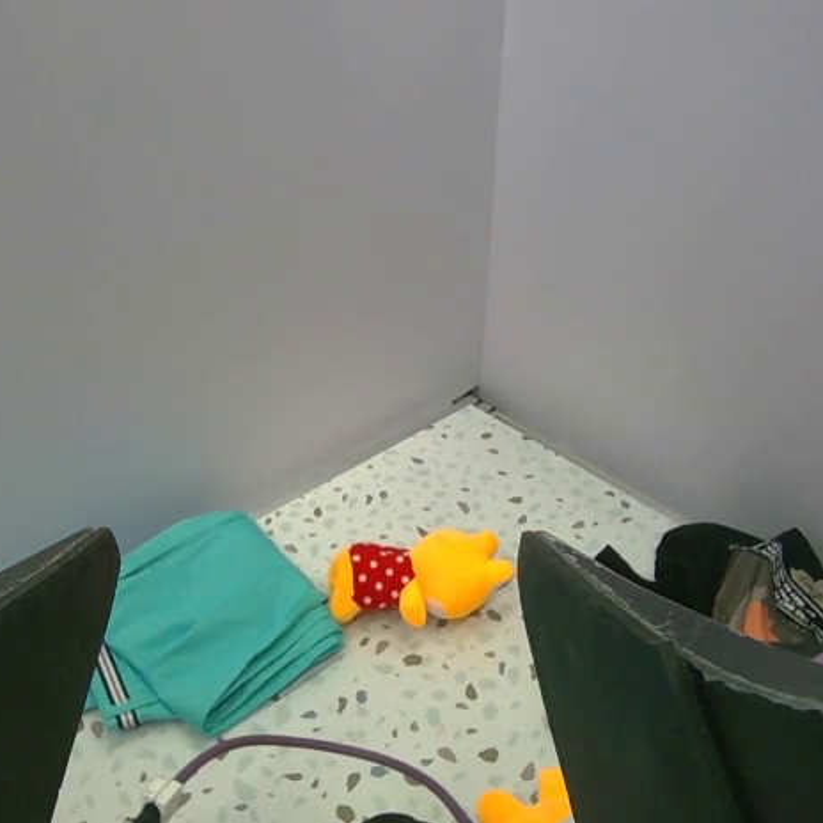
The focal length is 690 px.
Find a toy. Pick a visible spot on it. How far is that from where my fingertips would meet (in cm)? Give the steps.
Where the fingertips would meet: at (315, 545), depth ≈ 14.8 cm
Toy: at (446, 577), depth ≈ 75.4 cm
Ahead = object depth - fingertip depth = 75.4 - 14.8 = 60.6 cm
Right of the fingertips ≈ 10.9 cm
Down from the fingertips ≈ 13.5 cm
Straight-line distance = √(ahead² + right² + down²) = √(60.6² + 10.9² + 13.5²) = 63.0 cm
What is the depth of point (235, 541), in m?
0.84
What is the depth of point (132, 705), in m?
0.69
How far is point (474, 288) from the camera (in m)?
1.07
